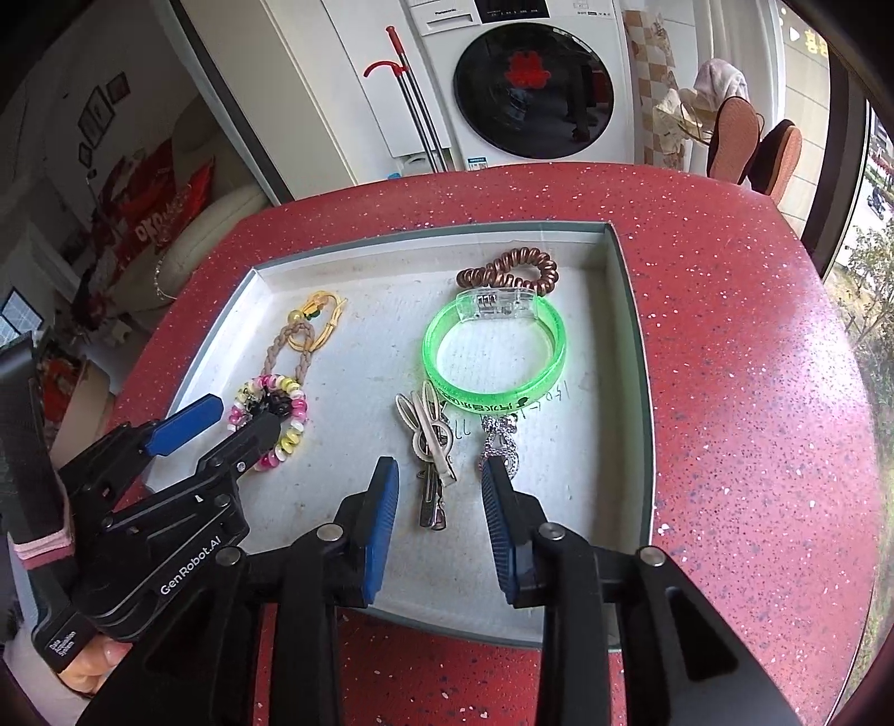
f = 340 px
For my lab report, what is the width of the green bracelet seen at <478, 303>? around 7.3 cm
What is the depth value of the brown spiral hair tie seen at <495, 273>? around 18.9 cm
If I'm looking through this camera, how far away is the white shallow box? around 14.1 cm
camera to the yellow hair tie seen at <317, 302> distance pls around 24.4 cm
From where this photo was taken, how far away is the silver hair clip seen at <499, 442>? around 14.5 cm
